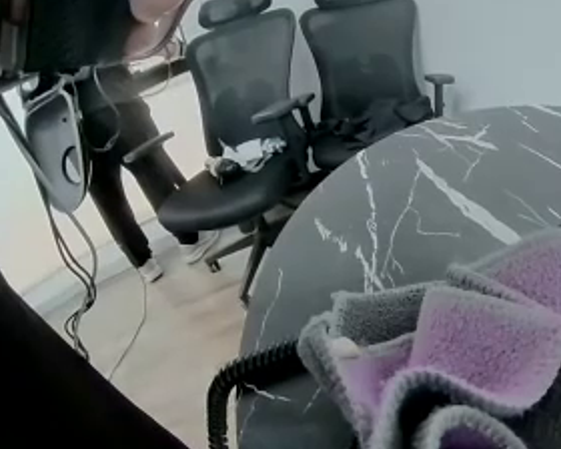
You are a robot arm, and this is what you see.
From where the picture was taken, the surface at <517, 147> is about 12.3 in away.
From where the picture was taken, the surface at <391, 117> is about 49.9 in away.
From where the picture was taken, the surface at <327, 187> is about 14.1 in away.
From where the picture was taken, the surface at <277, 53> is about 52.3 in away.
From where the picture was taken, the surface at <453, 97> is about 48.2 in away.
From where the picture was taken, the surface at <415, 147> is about 15.0 in away.
